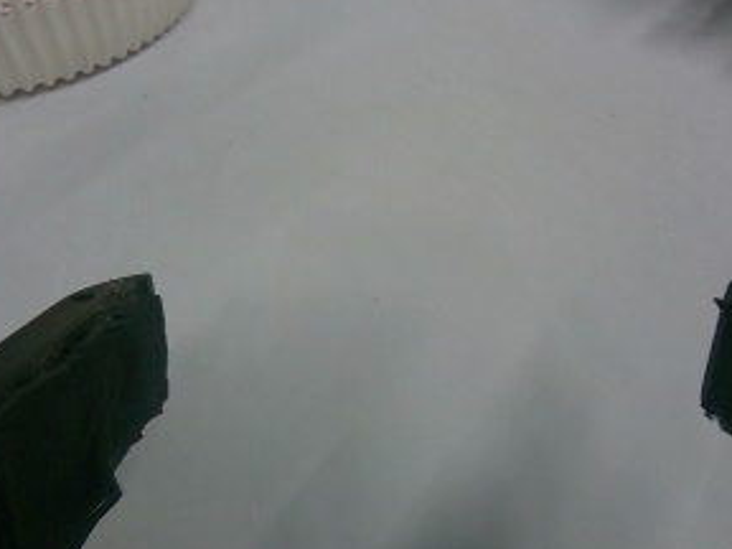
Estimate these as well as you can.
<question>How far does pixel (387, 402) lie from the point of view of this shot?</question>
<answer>15cm from the camera.</answer>
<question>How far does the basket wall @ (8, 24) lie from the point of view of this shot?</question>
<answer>19cm from the camera.</answer>
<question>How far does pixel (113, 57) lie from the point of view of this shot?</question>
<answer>22cm from the camera.</answer>
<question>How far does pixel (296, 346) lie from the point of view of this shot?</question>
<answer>16cm from the camera.</answer>
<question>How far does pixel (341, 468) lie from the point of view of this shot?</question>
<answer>14cm from the camera.</answer>
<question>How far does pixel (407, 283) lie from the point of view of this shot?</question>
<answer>17cm from the camera.</answer>
